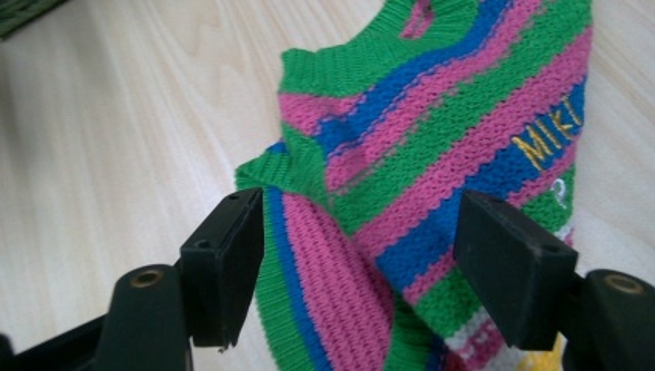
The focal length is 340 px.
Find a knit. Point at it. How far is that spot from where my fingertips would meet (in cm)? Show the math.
Where the fingertips would meet: pixel (353, 204), depth ≈ 11.2 cm
Knit: pixel (433, 108), depth ≈ 13.8 cm
Forward = object depth − fingertip depth = 13.8 − 11.2 = 2.6 cm
Right of the fingertips ≈ 3.5 cm
Down from the fingertips ≈ -3.8 cm
Total distance = √(forward² + right² + down²) = √(2.6² + 3.5² + (-3.8)²) = 5.8 cm
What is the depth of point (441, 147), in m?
0.14
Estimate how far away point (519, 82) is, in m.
0.14
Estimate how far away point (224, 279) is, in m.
0.07
